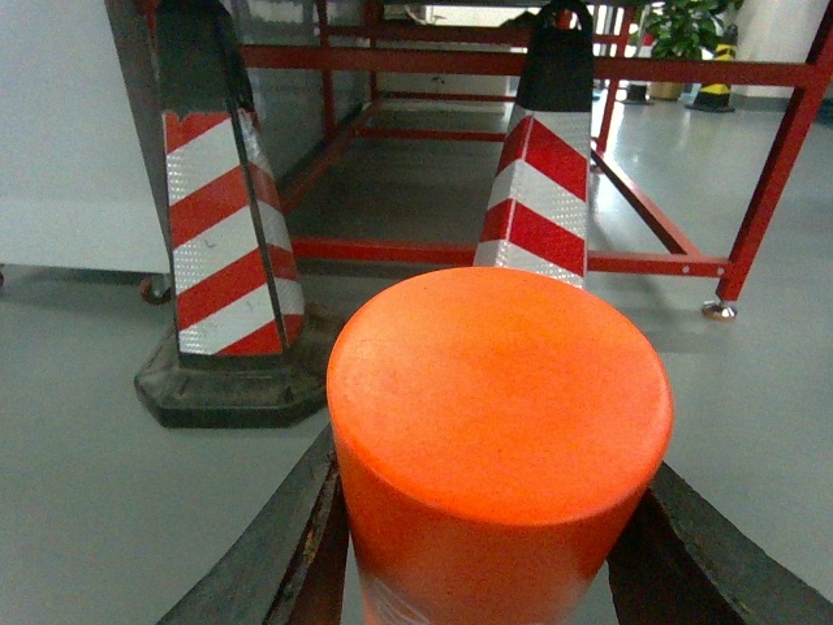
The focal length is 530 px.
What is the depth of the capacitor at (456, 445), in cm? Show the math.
Physical size: about 4.1 cm
Edge pixels: (335, 445), (668, 445)
Apparent size = 668 - 335 = 333 px
Distance = focal length * physical size / apparent size = 530 * 4.1 / 333 = 6.5 cm
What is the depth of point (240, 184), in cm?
79.1
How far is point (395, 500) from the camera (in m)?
0.061
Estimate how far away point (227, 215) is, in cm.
80.9
